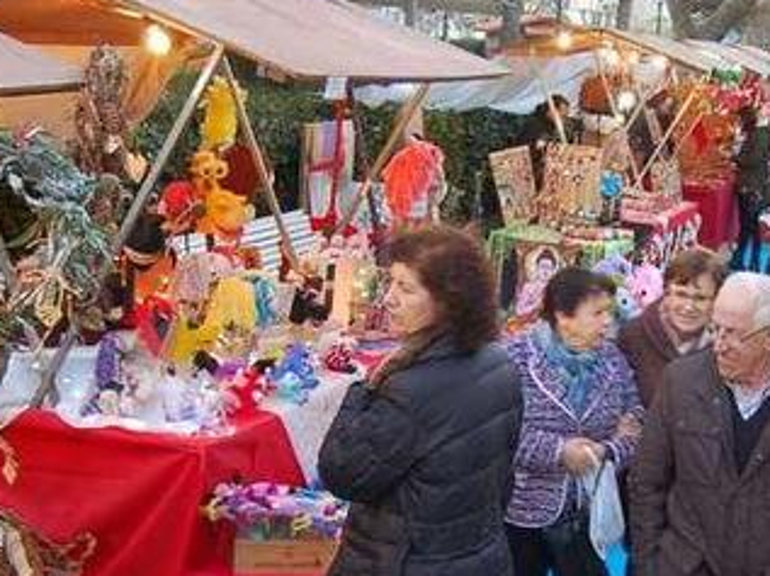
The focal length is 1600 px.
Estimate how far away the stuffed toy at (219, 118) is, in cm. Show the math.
Opposite edges: (222, 77), (218, 149)
True size ≈ 28.7 cm
Size in the image = √((222 − 218)² + (149 − 77)²) = 72 px
Depth = focal length × true size / size in the image = 1600 × 28.7 / 72 = 637.8 cm
